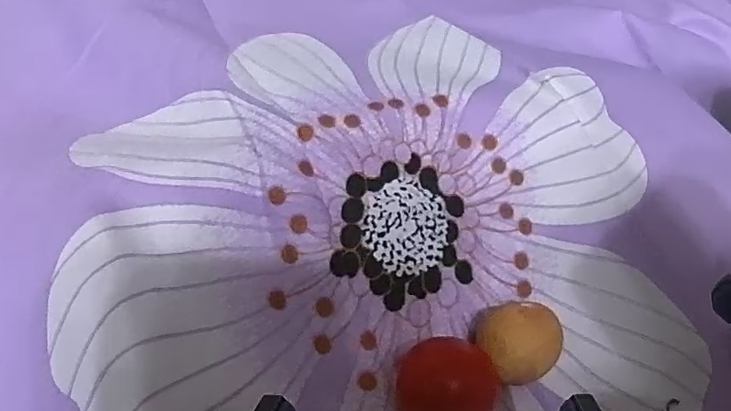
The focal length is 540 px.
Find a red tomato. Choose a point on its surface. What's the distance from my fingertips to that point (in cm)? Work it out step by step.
Where the fingertips would meet: at (433, 405), depth ~ 13.1 cm
Red tomato: at (447, 381), depth ~ 14.0 cm
Forward = object depth - fingertip depth = 14.0 - 13.1 = 0.9 cm
Right of the fingertips ~ 0.4 cm
Down from the fingertips ~ -0.4 cm
Straight-line distance = sqrt(forward**2 + right**2 + down**2) = sqrt(0.9**2 + 0.4**2 + (-0.4)**2) = 1.1 cm
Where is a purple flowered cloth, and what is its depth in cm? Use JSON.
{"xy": [75, 192], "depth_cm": 13.1}
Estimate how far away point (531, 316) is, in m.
0.157
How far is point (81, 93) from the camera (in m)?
0.181
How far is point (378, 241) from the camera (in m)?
0.167
